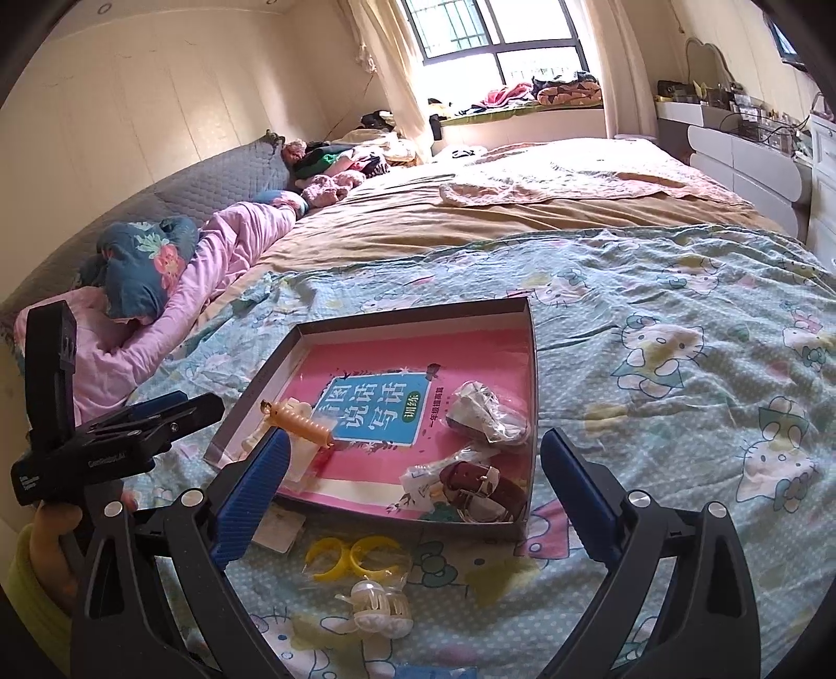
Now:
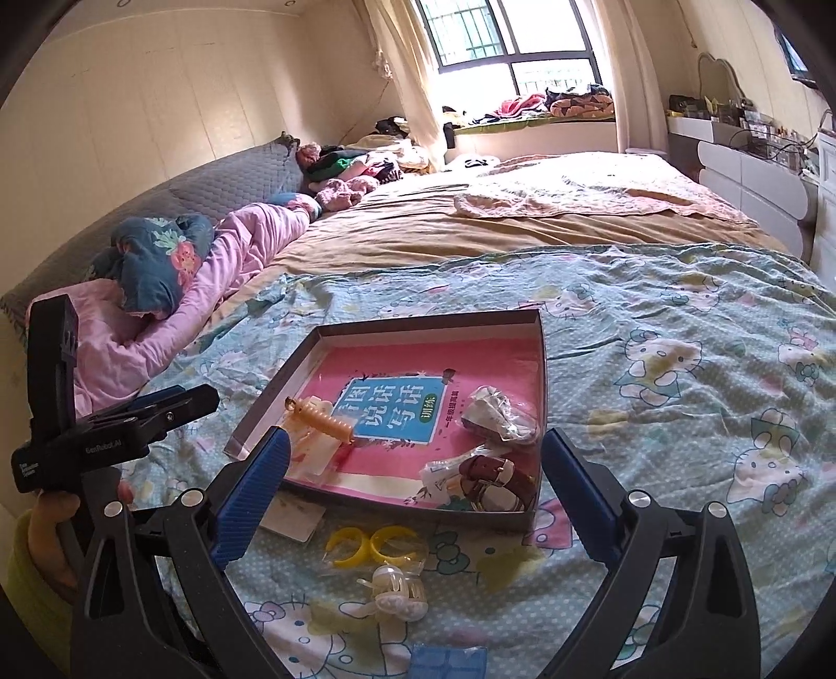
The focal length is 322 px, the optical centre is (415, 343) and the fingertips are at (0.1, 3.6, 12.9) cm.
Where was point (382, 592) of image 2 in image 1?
[361, 609]
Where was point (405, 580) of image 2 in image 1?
[386, 595]
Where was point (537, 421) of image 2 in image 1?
[527, 419]
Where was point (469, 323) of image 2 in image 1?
[455, 314]
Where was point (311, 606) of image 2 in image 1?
[293, 620]
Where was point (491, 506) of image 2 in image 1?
[480, 513]
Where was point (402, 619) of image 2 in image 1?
[386, 636]
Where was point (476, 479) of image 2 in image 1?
[457, 488]
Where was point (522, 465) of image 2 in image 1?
[511, 468]
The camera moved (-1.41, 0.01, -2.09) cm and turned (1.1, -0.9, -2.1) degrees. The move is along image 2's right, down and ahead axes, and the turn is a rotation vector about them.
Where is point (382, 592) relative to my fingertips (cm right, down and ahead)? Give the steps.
In image 1: (361, 609)
Lens distortion: too large to triangulate
Depth: about 15.4 cm
Right of the camera: about -2.0 cm
Down from the camera: about 15.4 cm
From the fingertips = (right, down, depth) - fingertips = (-2.0, 15.4, 15.4) - (0.1, 3.6, 12.9) = (-2.1, 11.8, 2.5) cm
Would closing now pinch that exact spot? no
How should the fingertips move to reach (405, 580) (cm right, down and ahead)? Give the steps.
In image 1: (386, 595)
Lens distortion: too large to triangulate
Depth: about 16.2 cm
Right of the camera: about -0.6 cm
Down from the camera: about 14.9 cm
From the fingertips = (right, down, depth) - fingertips = (-0.6, 14.9, 16.2) - (0.1, 3.6, 12.9) = (-0.7, 11.3, 3.3) cm
Would closing now pinch that exact spot? no
